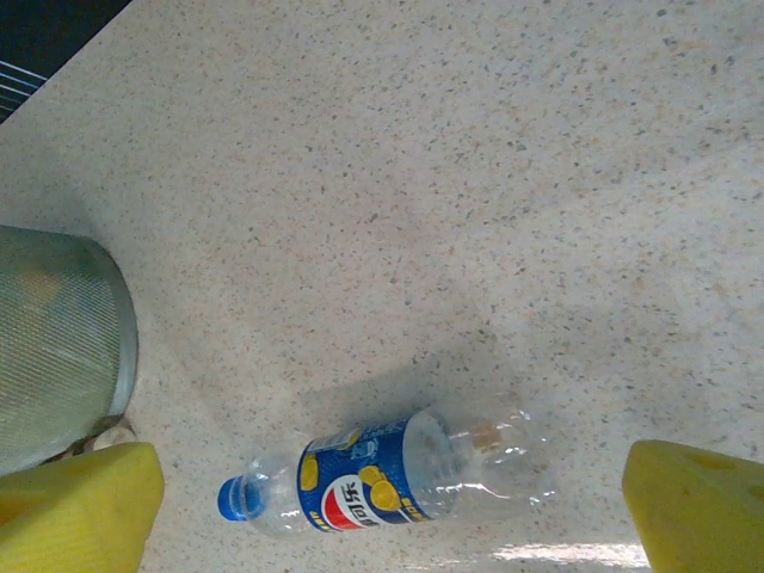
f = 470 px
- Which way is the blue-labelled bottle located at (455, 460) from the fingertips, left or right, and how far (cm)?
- My estimate is 4.1 cm to the right.
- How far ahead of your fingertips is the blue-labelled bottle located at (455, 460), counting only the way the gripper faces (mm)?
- 139 mm along the approach axis.
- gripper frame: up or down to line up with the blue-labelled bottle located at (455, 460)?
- You'd move down.
